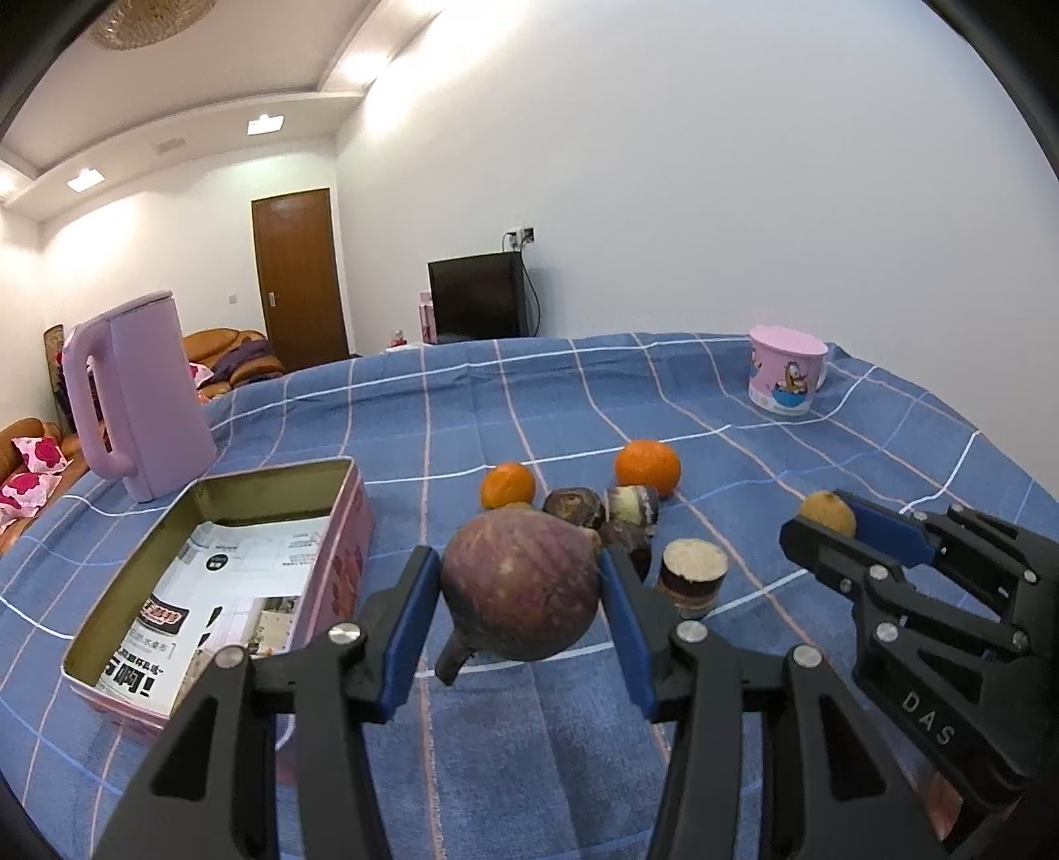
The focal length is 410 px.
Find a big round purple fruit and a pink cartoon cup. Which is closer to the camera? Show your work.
Big round purple fruit: pixel (520, 574), depth ≈ 9.9 cm
Pink cartoon cup: pixel (785, 356), depth ≈ 36.2 cm
Depths: 9.9 < 36.2
Closer to the camera: big round purple fruit
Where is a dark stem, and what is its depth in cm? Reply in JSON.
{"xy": [454, 655], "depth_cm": 11.6}
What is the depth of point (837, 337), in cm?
79.5
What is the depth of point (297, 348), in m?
3.770
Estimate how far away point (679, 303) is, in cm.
119.0
